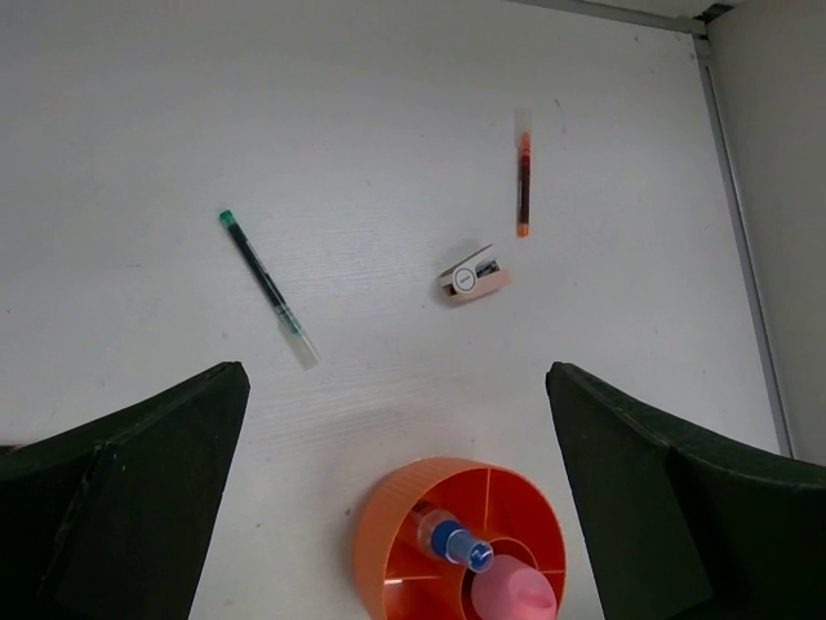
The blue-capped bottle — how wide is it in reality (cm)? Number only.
2.4

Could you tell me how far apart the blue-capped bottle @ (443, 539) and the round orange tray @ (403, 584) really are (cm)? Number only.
6.1

